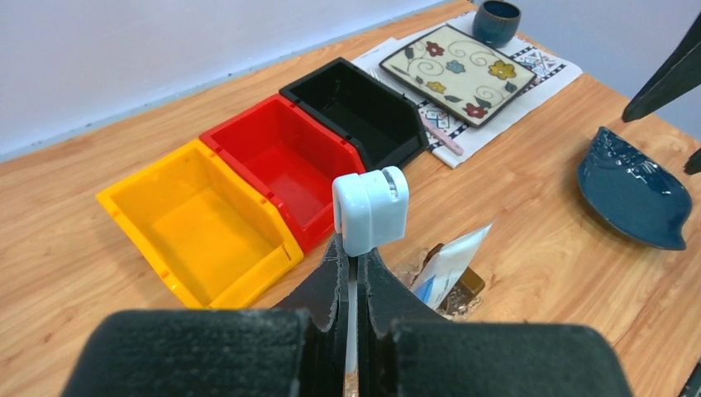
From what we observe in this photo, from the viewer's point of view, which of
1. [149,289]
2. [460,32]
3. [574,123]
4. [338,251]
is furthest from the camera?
[460,32]

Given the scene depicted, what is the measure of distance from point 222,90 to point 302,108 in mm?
203

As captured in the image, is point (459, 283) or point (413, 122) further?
point (413, 122)

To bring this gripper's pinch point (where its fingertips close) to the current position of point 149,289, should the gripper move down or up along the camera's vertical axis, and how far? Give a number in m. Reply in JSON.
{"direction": "down", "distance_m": 0.077}

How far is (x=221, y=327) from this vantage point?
1.31 inches

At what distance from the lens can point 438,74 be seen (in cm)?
63.1

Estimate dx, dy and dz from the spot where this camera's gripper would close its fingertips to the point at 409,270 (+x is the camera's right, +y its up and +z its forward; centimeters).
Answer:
(6.4, -6.4, 27.6)

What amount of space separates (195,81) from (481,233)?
21.28 inches

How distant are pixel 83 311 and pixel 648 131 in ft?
2.831

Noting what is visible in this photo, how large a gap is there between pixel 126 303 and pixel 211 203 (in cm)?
14.3

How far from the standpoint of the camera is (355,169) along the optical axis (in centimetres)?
43.5

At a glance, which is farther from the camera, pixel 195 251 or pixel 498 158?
pixel 498 158

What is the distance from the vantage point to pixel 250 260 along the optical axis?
413mm

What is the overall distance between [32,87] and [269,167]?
316 millimetres

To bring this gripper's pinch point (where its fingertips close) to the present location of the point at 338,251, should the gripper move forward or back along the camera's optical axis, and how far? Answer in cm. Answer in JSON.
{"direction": "back", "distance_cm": 2.9}

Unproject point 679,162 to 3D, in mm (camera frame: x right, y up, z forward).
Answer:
(527, 64, 577)

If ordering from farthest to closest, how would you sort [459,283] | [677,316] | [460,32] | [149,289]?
[460,32] → [677,316] → [149,289] → [459,283]

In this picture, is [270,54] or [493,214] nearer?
[493,214]

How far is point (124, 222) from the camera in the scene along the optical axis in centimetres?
34.2

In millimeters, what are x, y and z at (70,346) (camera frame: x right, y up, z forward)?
(-281, -142, 347)

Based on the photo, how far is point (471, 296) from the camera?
0.333 metres

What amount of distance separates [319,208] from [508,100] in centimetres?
37.5

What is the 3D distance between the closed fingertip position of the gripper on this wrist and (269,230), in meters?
0.264

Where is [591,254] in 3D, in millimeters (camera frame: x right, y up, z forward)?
(306, -68, 463)

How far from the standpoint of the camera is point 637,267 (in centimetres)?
45.7

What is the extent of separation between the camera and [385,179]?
0.349ft

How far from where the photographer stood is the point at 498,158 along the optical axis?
54.5 cm
